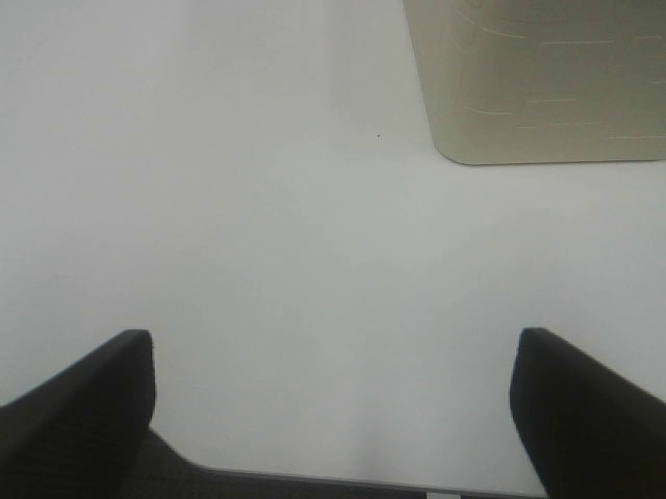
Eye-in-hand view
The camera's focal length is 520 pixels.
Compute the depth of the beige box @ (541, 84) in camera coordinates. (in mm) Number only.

350

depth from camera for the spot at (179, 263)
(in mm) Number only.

373

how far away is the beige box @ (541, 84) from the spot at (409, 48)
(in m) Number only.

0.183

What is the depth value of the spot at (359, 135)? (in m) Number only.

0.442

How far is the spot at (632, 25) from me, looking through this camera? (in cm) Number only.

31.1

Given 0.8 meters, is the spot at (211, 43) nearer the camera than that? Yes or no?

yes

